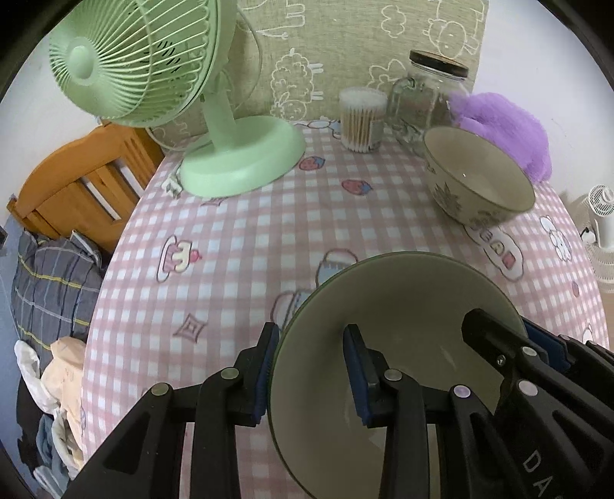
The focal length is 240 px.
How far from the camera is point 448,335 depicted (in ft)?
0.37

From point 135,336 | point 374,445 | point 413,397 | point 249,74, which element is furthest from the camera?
point 249,74

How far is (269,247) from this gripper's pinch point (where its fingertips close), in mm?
98

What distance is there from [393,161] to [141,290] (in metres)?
0.32

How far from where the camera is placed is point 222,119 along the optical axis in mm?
222

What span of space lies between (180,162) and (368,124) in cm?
26.6

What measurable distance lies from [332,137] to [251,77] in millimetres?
156

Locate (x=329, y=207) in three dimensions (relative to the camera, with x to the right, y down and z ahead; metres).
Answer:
(0.019, -0.058, 0.222)

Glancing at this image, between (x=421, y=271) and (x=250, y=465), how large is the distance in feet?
0.55

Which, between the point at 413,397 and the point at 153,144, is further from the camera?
the point at 153,144

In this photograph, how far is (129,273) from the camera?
202 millimetres

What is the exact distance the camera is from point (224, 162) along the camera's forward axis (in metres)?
0.24

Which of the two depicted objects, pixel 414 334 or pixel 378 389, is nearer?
pixel 378 389

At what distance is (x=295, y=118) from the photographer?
0.32 meters

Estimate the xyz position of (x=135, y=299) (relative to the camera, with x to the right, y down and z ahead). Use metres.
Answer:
(-0.173, 0.031, 0.186)

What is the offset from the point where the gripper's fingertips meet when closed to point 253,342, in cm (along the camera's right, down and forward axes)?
(-4.1, 2.0, 3.5)

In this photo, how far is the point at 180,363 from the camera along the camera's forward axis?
0.16m

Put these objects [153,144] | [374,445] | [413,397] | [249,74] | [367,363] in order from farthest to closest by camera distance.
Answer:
1. [153,144]
2. [249,74]
3. [374,445]
4. [367,363]
5. [413,397]

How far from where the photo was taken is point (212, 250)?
20.8 cm

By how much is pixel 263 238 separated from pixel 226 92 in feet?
0.58

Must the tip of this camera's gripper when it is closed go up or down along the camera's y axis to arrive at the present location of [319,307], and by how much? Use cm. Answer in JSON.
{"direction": "up", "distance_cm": 1.8}

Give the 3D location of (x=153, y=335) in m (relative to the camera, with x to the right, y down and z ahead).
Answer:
(-0.137, 0.059, 0.169)

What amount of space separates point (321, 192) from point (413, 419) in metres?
0.22

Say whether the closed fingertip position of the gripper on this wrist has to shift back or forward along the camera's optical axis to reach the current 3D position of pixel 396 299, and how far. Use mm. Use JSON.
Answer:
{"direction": "back", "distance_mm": 19}

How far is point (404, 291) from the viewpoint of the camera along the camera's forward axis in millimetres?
110

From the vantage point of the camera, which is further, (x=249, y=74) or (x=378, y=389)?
(x=249, y=74)

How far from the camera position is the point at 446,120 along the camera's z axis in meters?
0.21
